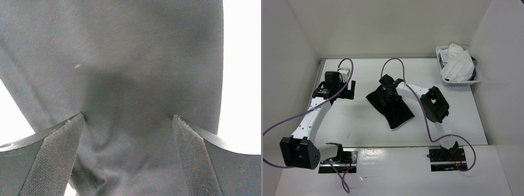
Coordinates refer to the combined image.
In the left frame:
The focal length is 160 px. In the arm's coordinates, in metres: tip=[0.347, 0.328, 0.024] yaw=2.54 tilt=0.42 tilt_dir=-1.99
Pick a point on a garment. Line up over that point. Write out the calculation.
Garment: at (122, 49)
Spot straight below the gripper: (128, 116)
Error right in the picture ≈ -0.003 m
Error up in the picture ≈ 0.061 m
Picture right, in the arm's axes = (cos(yaw), sin(yaw)) = (cos(2.54), sin(2.54)) = (-0.824, 0.566)
Picture up, in the arm's axes = (-sin(yaw), cos(yaw)) = (-0.566, -0.824)
Move = error right × picture right + error up × picture up = -0.003 × (-0.824, 0.566) + 0.061 × (-0.566, -0.824) = (-0.032, -0.052) m
Goal = tip + move = (0.347, 0.328) + (-0.032, -0.052) = (0.315, 0.276) m
Length of the move = √((-0.032)² + (-0.052)²) = 0.061 m
Already lined up (within 0.02 m)? 0.061 ≥ 0.02, so no
